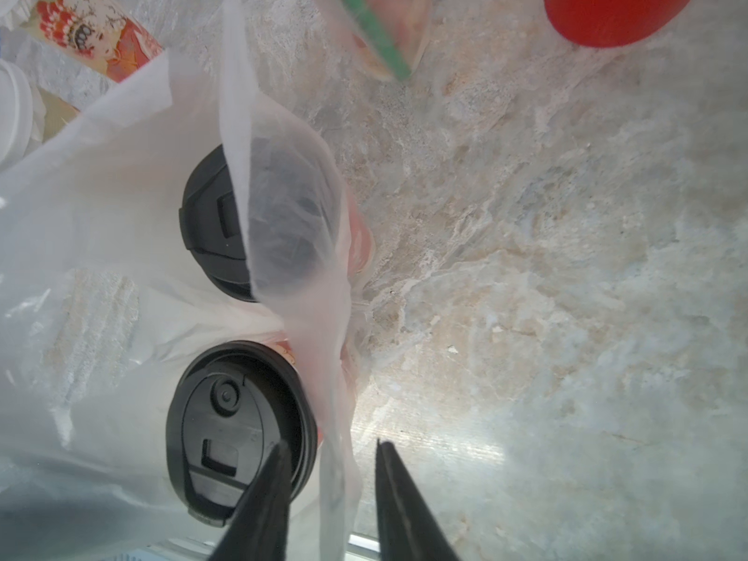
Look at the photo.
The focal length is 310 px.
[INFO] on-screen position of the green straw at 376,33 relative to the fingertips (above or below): Above.
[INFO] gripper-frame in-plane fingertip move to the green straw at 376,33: 1.0 in to the right, 5.4 in up.
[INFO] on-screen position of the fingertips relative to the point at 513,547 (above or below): Above.
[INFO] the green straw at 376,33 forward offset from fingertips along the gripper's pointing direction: 9.0 in.
